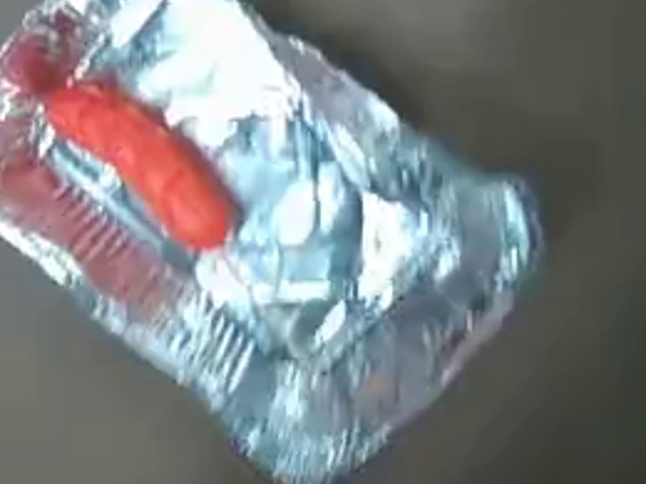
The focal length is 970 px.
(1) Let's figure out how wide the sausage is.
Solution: 3.2 cm
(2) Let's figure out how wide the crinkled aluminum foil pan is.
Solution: 14.5 cm
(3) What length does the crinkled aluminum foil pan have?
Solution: 22.6 cm
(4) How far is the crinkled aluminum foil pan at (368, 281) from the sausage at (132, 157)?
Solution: 11.7 cm
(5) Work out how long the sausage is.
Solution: 9.8 cm
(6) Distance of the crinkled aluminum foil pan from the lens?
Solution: 42.2 cm
